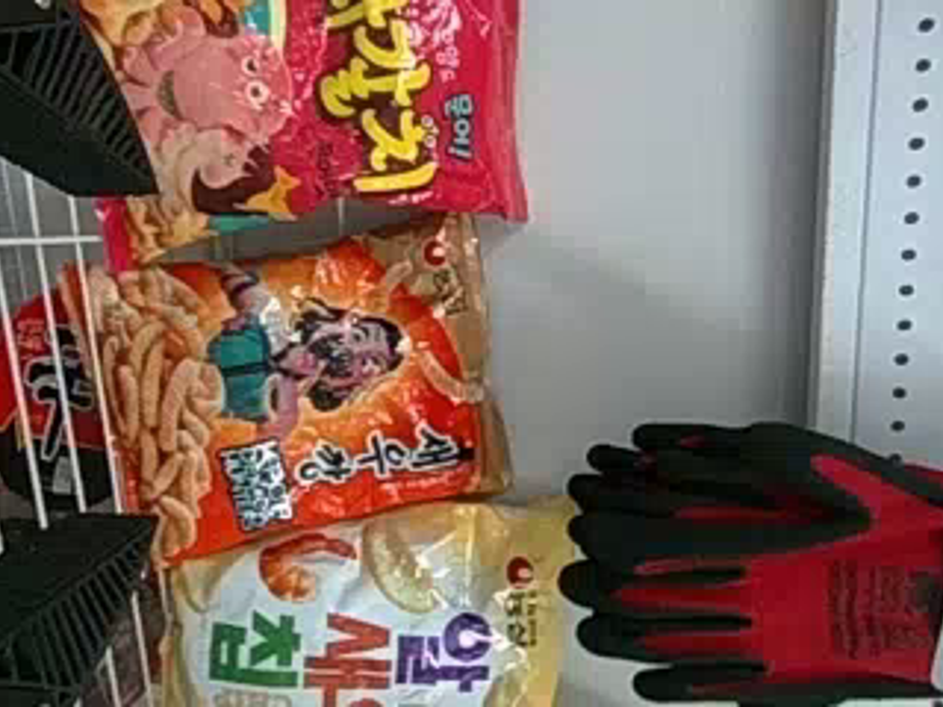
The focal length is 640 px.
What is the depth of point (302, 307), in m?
0.337
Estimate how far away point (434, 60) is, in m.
0.306
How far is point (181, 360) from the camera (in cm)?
32.6
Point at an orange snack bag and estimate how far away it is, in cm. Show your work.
Pixel: (293, 366)
Edges: (116, 419), (484, 364)
Size in the image = √((484 − 116)² + (419 − 364)²) = 372 px
Real size ≈ 19.8 cm
Depth = focal length × real size / size in the image = 640 × 19.8 / 372 = 34.1 cm
